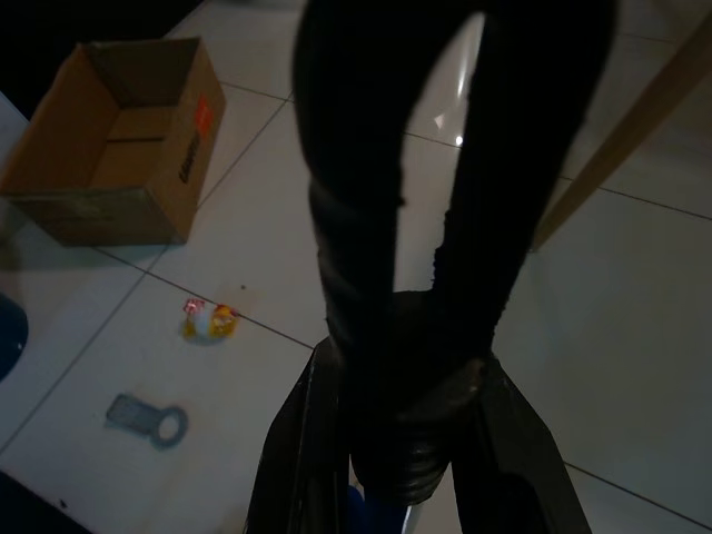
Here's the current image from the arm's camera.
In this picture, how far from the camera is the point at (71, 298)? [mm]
The point at (71, 298) sits about 912 mm away.

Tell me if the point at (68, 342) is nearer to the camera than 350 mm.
Nope

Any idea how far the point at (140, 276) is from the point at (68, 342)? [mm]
My estimate is 178 mm.

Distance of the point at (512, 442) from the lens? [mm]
69 mm from the camera.

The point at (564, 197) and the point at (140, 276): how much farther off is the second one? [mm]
Around 166 mm deeper.

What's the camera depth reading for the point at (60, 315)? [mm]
It's roughly 894 mm from the lens.

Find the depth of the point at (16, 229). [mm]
That's 1006 mm.

